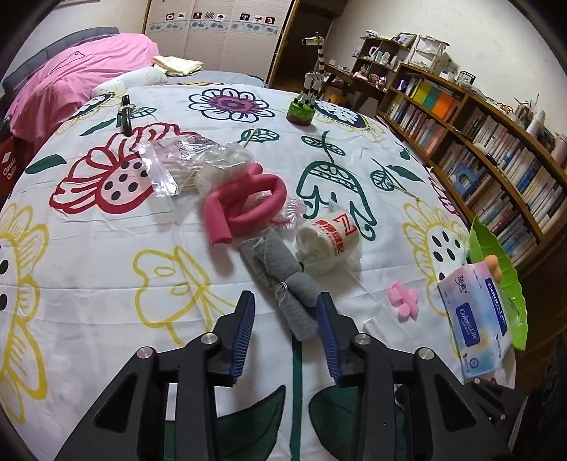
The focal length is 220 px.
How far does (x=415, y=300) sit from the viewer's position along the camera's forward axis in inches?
7.16

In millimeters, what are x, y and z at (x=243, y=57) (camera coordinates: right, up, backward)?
(-621, 2768, -2405)

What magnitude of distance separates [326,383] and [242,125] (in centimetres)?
31.1

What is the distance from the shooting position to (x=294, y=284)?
14.1cm

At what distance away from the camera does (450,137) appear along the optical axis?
84.3cm

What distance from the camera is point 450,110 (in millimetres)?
844

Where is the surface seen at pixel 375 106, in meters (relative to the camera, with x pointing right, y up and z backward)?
(0.817, 1.194, -1.559)

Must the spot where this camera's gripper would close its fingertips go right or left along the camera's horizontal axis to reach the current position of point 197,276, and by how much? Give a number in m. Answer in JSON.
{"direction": "left", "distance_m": 0.060}

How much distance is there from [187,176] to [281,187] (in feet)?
0.260

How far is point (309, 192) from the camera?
22.6cm

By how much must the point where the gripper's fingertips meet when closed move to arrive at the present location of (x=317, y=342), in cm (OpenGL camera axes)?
(2.3, -3.5, -0.7)

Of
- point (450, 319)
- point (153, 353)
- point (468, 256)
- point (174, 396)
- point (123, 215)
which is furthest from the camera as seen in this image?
point (468, 256)

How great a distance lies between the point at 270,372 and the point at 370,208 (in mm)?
205

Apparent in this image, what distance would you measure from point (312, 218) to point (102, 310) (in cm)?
19.2

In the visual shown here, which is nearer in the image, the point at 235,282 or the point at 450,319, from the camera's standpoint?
the point at 235,282

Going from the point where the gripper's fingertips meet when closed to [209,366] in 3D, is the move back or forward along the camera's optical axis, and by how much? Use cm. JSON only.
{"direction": "back", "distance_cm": 6.5}

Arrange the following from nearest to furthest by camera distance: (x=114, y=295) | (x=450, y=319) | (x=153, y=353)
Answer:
(x=153, y=353)
(x=114, y=295)
(x=450, y=319)

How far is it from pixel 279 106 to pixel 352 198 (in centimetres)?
24.5

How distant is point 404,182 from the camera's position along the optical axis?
323 mm

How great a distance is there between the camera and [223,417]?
9.3 cm

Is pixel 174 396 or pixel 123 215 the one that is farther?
pixel 123 215

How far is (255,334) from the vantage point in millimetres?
130

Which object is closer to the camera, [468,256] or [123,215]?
[123,215]

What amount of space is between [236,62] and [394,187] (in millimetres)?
3514

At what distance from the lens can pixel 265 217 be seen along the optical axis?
0.168 m

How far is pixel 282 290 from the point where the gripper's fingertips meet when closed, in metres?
0.012

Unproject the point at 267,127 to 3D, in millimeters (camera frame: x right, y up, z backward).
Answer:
(-24, 166, -288)
